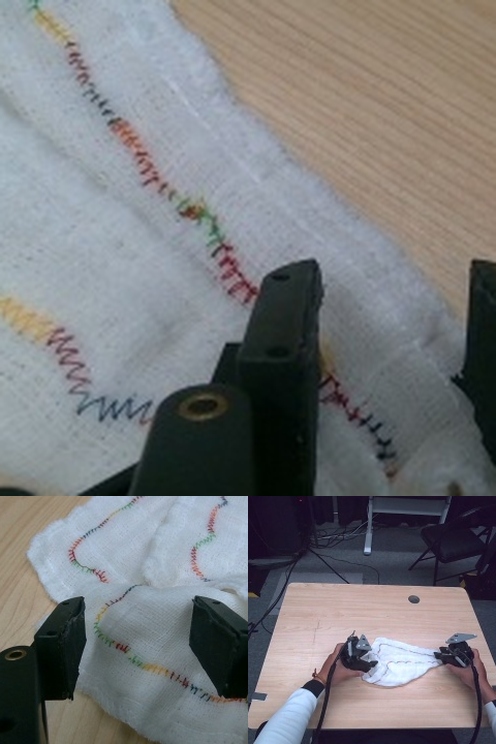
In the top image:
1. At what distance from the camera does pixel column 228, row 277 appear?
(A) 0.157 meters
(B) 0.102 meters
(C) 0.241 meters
(B)
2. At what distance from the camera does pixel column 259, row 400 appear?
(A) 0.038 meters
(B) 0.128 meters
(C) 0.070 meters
(C)
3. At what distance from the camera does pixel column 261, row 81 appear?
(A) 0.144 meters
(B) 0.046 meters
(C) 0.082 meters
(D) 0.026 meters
(A)
